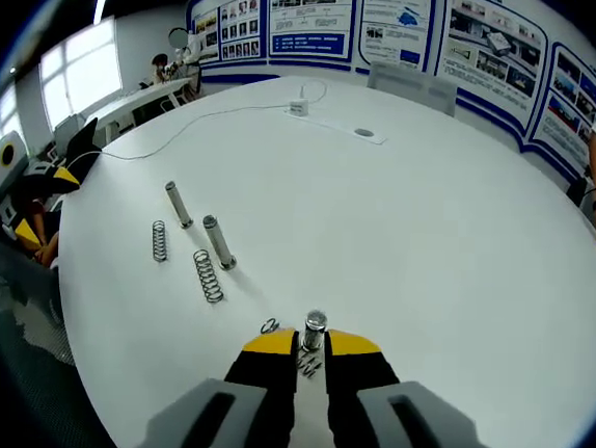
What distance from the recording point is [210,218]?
6.17 inches

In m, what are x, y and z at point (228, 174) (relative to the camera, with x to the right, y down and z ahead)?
(-0.101, -0.072, 0.303)

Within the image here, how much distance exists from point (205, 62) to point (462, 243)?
4585mm

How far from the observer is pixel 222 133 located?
41.3 cm

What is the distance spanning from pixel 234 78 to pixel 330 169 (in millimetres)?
3567

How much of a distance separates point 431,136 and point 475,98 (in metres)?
1.550

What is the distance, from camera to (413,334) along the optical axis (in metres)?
0.146

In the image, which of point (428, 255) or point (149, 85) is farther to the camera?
point (149, 85)

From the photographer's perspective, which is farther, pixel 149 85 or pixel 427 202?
pixel 149 85

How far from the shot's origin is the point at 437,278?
0.181m

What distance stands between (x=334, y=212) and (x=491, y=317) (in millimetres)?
214

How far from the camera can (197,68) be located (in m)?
1.770

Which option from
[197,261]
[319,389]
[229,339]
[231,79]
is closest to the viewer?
[319,389]

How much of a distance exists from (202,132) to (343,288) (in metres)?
0.439

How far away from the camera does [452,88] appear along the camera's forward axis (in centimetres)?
66.8

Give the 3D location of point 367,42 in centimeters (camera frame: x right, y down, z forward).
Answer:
(60.3, -170.4, 144.7)

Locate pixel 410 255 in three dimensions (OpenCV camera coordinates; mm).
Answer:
(115, 32, 202)

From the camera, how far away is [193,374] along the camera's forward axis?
0.125 meters

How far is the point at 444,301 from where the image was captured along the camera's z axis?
16.2cm

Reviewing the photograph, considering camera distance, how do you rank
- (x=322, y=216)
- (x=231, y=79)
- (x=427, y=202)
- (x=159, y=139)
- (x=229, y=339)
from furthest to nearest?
(x=231, y=79) → (x=159, y=139) → (x=427, y=202) → (x=322, y=216) → (x=229, y=339)

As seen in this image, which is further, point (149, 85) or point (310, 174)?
point (149, 85)

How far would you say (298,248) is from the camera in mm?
210

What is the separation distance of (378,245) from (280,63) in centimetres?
285.5
